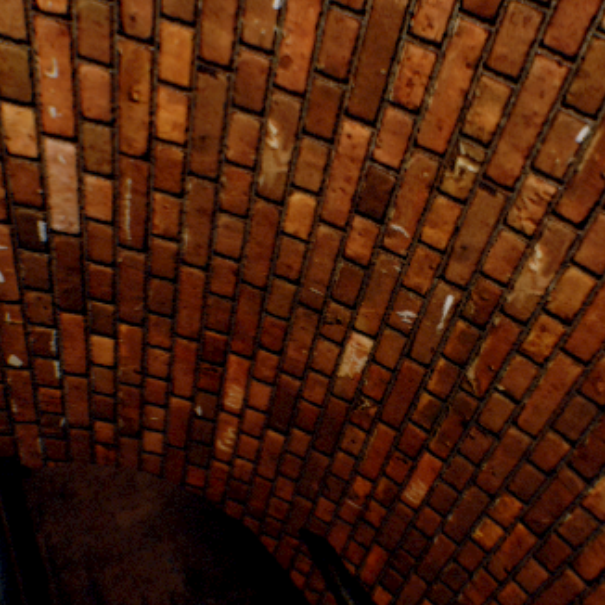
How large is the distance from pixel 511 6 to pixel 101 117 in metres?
1.06

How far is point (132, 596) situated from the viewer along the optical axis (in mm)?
2355

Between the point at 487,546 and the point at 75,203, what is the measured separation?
1673 mm

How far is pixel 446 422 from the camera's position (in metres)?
1.81

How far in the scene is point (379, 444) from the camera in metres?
2.04

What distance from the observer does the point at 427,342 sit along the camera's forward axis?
5.59 feet

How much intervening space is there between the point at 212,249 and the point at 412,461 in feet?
3.13

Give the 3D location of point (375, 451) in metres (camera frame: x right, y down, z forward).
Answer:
(0.27, 0.53, 2.07)

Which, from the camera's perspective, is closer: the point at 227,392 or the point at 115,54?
the point at 115,54

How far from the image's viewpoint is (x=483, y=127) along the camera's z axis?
131 cm

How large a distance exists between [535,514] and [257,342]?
41.1 inches

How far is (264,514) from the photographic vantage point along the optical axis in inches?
104

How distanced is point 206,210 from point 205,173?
116mm

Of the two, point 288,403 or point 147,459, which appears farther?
point 147,459

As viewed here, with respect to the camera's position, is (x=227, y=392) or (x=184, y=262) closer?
(x=184, y=262)

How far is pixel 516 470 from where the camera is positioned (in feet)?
5.58

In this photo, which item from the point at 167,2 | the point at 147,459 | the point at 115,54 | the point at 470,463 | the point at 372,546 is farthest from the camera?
the point at 147,459

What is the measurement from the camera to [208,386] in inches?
88.3

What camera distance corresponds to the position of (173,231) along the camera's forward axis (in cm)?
185

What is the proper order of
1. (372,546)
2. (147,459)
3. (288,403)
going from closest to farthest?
(288,403)
(372,546)
(147,459)

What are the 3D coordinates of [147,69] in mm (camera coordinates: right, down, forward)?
(-359, -567, 1551)

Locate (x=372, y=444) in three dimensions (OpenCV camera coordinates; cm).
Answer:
(26, 50, 206)

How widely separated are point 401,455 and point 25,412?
4.74ft
